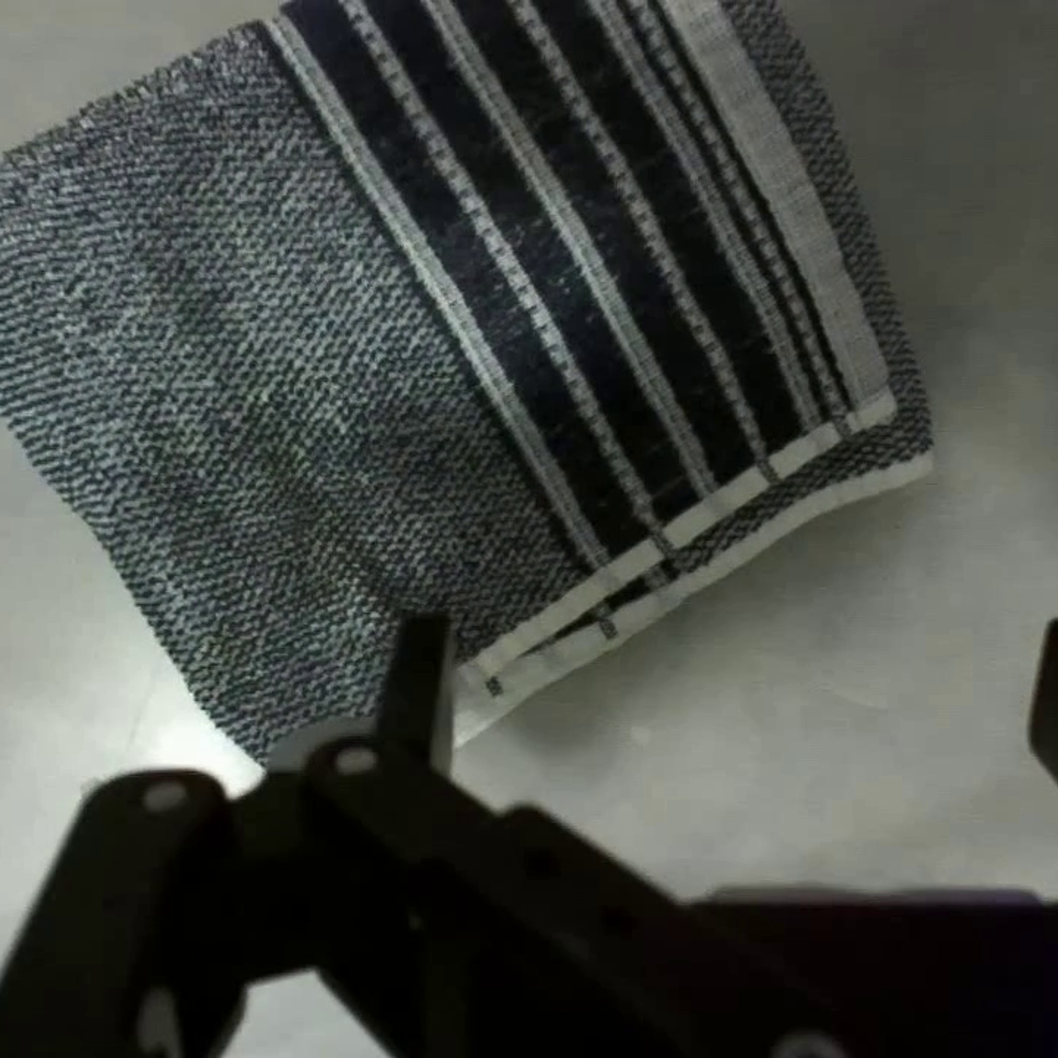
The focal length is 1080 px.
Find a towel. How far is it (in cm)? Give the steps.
Position in the image: (271, 369)
Endpoints: (92, 532), (828, 99)
Size in pixels = √((828 - 92)² + (532 - 99)²) = 854 px
Actual size ≈ 24.2 cm
Depth = focal length × actual size / size in pixels = 1080 × 24.2 / 854 = 30.6 cm
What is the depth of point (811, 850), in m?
0.36
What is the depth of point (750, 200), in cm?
30.5
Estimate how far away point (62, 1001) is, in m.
0.08
